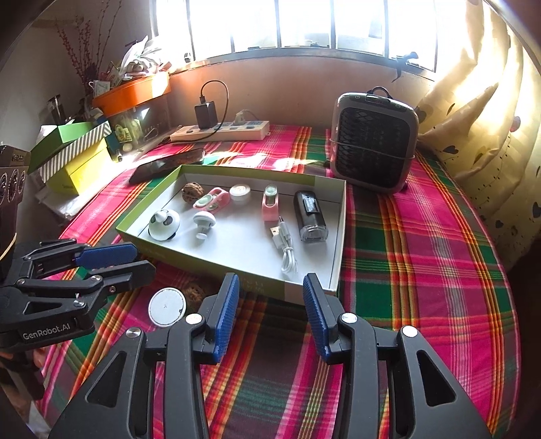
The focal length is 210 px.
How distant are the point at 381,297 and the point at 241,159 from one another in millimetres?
306

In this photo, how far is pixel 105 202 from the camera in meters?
0.314

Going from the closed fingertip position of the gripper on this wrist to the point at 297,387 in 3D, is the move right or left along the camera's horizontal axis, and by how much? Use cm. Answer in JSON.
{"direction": "right", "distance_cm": 2.0}

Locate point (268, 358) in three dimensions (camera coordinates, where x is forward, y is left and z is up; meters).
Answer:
(0.135, 0.000, -0.100)

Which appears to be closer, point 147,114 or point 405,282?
point 405,282

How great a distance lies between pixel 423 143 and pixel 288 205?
413mm

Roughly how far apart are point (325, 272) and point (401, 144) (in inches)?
7.17

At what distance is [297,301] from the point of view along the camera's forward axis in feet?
0.533

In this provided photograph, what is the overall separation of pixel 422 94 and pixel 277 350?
1.965ft

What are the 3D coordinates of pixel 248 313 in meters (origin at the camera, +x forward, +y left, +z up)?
(0.164, 0.017, -0.073)

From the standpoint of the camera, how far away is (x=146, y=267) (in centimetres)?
12.8

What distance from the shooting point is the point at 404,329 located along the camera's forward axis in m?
0.063

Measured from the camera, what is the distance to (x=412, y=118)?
0.596 feet

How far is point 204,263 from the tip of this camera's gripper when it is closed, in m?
0.064

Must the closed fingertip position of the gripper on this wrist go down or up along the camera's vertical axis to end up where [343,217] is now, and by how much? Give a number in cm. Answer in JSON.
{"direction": "up", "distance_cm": 4.5}

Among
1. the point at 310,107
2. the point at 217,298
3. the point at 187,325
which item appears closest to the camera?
the point at 187,325

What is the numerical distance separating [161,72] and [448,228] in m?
0.777

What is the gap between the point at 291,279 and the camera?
181 mm

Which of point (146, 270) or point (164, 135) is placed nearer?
point (146, 270)

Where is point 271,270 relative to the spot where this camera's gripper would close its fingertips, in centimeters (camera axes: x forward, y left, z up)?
(6.3, -0.2, -0.5)

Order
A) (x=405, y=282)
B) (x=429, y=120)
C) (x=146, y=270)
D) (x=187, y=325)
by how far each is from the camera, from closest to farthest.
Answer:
(x=187, y=325) → (x=146, y=270) → (x=405, y=282) → (x=429, y=120)

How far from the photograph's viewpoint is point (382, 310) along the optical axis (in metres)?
0.153

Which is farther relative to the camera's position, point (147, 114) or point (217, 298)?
point (147, 114)

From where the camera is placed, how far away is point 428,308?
0.144 meters

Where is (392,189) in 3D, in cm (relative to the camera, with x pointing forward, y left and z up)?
(24.7, -16.9, 5.0)

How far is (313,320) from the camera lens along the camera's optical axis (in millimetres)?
87

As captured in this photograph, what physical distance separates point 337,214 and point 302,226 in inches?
2.31
